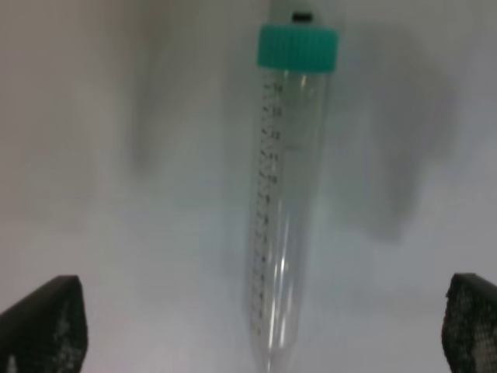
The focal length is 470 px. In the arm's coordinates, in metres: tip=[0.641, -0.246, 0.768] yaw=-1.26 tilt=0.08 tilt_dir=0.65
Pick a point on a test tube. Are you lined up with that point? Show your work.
Test tube: pixel (288, 210)
Where the gripper would land: (263, 249)
Gap right in the picture ≈ 0.008 m
Gap up in the picture ≈ 0.013 m
Picture right, in the arm's axes = (cos(yaw), sin(yaw)) = (cos(-1.26), sin(-1.26)) = (0.306, -0.952)
Picture up, in the arm's axes = (-sin(yaw), cos(yaw)) = (0.952, 0.306)
Move = gap right * picture right + gap up * picture up = 0.008 * (0.306, -0.952) + 0.013 * (0.952, 0.306) = (0.015, -0.004) m
New position = tip + move = (0.641, -0.246) + (0.015, -0.004) = (0.656, -0.250) m
Distance to move = sqrt(0.015^2 + (-0.004)^2) = 0.016 m
Lined up (within 0.02 m)? 0.016 < 0.02, so yes
